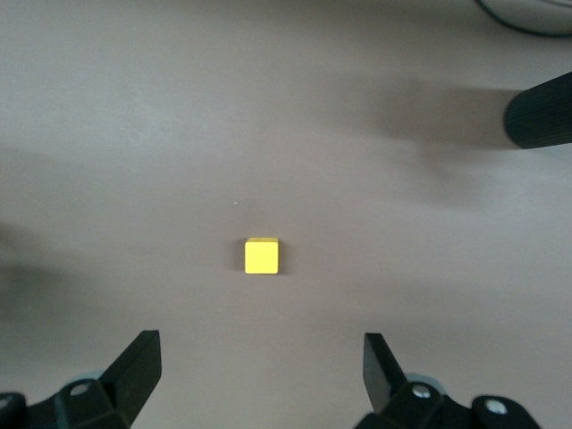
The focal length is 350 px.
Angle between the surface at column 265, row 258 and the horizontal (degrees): 1
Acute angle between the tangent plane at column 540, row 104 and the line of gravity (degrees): 8
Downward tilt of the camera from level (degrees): 85
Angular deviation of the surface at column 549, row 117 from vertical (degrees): 8
